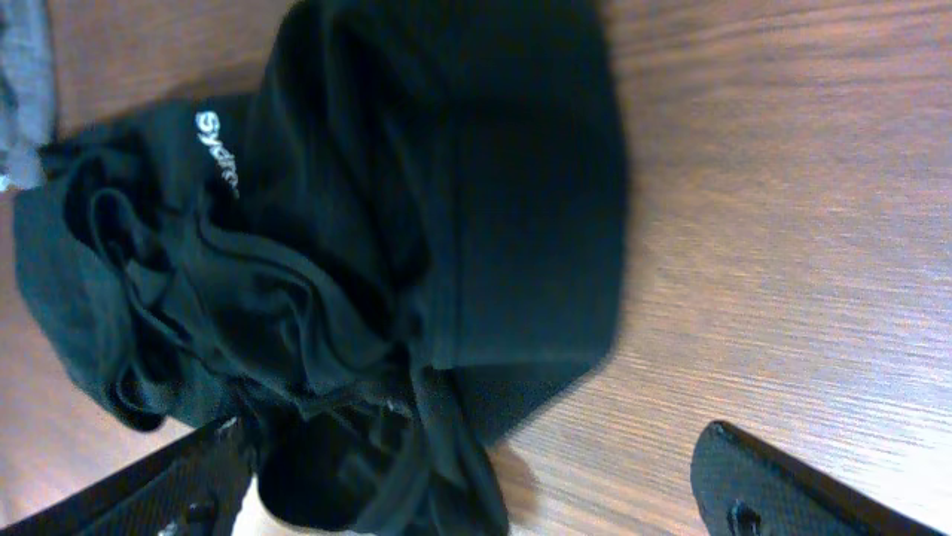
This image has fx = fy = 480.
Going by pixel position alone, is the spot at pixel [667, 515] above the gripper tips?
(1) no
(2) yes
1
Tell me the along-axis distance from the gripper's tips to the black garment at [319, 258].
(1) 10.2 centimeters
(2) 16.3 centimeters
1
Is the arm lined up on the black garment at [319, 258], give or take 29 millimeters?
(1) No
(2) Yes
1
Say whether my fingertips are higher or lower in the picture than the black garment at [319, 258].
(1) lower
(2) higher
1
